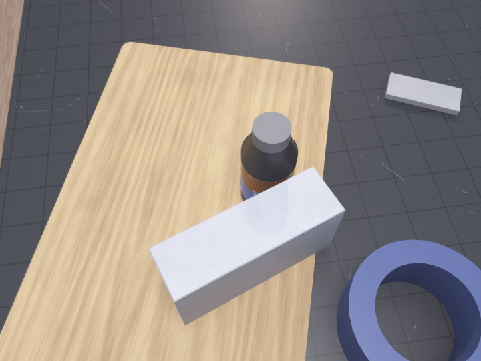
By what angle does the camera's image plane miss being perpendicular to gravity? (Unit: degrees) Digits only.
30

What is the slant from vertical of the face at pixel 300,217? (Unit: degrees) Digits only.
90

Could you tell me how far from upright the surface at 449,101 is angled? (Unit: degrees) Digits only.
90

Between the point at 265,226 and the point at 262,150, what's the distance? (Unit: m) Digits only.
0.058

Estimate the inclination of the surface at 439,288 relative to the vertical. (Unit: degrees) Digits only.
0

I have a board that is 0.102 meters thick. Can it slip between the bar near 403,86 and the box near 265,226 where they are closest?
yep

